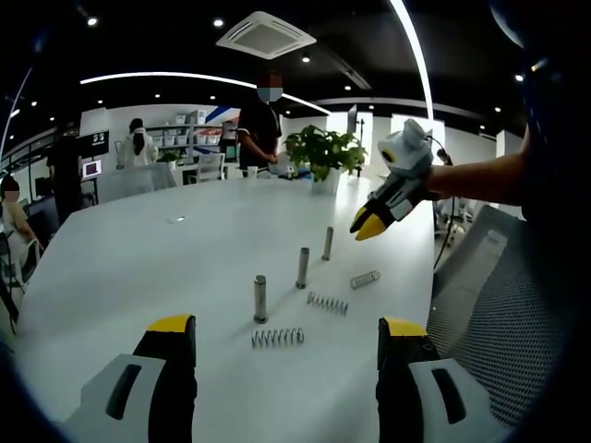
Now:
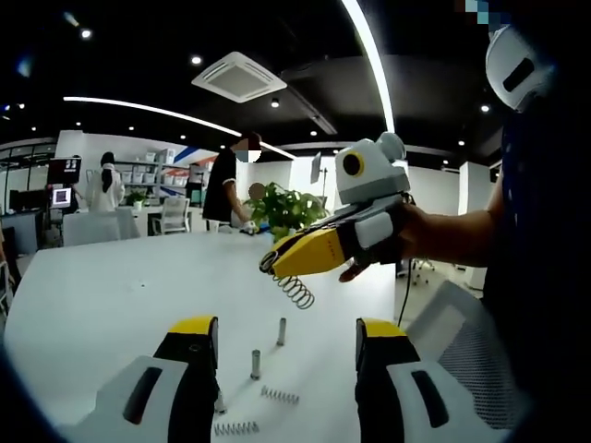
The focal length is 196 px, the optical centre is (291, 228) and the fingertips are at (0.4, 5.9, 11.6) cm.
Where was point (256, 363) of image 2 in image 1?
[303, 265]
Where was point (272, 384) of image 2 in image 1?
[319, 292]
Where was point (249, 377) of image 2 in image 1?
[294, 285]
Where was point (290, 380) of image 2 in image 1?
[338, 289]
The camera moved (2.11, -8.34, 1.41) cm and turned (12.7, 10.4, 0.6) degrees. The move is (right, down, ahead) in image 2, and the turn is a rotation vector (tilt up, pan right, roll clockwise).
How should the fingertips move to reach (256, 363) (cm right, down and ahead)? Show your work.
In image 1: (303, 265)
Lens distortion: too large to triangulate
Depth by eye ≈ 21.7 cm
Right of the camera ≈ -4.8 cm
Down from the camera ≈ 18.2 cm
From the fingertips = (right, down, depth) − fingertips = (-4.8, 18.2, 21.7) − (0.4, 5.9, 11.6) = (-5.2, 12.3, 10.1) cm
Between the fingers? no
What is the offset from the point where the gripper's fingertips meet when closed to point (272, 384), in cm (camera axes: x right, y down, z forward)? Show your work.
In image 1: (319, 292)
Lens distortion: too large to triangulate
Depth by eye ≈ 21.6 cm
Right of the camera ≈ -2.7 cm
Down from the camera ≈ 22.5 cm
From the fingertips = (right, down, depth) − fingertips = (-2.7, 22.5, 21.6) − (0.4, 5.9, 11.6) = (-3.1, 16.6, 10.0) cm
Between the fingers? no
